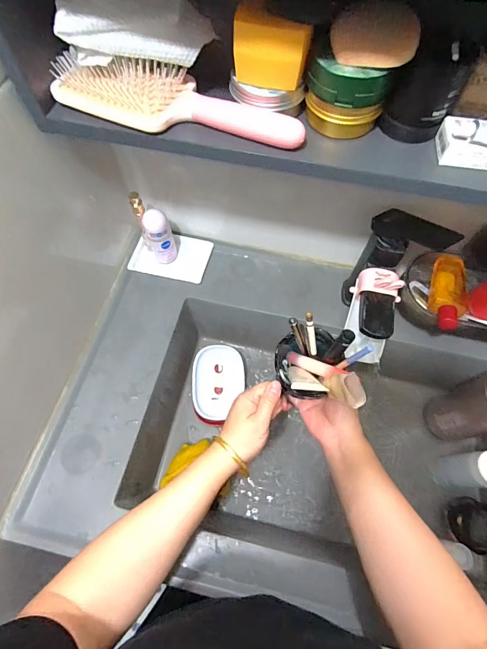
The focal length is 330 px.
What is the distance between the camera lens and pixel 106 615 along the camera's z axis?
0.901 feet

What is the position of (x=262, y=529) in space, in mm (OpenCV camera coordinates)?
(29, 320, 521)

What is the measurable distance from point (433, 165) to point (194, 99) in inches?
8.73

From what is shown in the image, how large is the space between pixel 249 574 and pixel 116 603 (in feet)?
0.569

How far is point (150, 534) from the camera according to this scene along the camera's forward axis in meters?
0.311

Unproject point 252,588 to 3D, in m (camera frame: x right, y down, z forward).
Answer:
(0.010, 0.309, 0.389)

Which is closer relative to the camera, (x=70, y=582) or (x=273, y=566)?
(x=70, y=582)

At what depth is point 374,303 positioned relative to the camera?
1.379 feet

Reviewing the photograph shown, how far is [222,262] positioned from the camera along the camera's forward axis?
22.84 inches

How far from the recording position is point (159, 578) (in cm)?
30.8

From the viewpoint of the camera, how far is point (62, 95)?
0.308m

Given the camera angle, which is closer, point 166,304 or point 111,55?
point 111,55

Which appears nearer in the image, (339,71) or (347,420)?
(339,71)

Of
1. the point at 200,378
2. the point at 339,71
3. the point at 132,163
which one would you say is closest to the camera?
the point at 339,71

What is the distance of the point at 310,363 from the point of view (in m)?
0.416

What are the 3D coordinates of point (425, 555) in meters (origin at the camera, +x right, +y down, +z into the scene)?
(0.167, 0.211, 0.305)

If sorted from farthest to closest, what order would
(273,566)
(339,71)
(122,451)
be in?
(122,451)
(273,566)
(339,71)

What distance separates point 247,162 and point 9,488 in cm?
47.9

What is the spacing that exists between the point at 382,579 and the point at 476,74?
44.8cm

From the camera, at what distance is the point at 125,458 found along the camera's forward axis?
44.7 centimetres

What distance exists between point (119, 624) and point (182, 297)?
0.398 metres

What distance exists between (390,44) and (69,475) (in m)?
0.560

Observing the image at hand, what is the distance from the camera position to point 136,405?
0.473 metres
